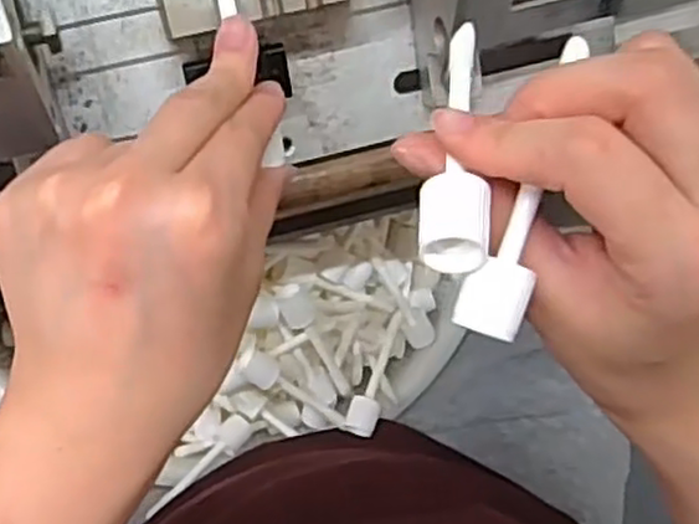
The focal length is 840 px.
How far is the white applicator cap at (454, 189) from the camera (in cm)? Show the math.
Endpoints: (461, 24), (461, 277)
Actual size ≈ 7.0 cm
Size in pixels = 277 − 24 = 253 px
Distance from the camera = focal length × actual size ÷ size in pixels = 840 × 7.0 ÷ 253 = 23.2 cm
